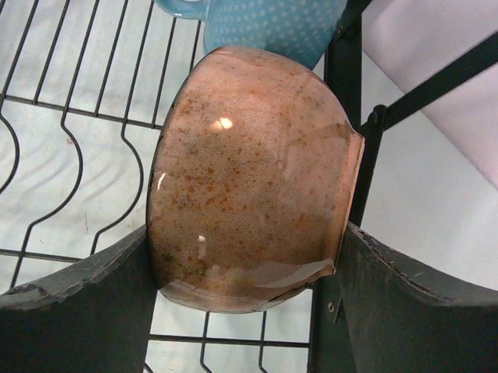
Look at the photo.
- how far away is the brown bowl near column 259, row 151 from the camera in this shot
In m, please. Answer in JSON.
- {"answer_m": 0.107}
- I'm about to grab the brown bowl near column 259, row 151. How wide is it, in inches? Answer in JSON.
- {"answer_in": 2.7}
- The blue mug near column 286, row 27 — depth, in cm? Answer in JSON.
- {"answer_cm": 18.7}
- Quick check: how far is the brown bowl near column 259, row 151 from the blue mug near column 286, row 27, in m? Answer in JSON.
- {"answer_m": 0.113}
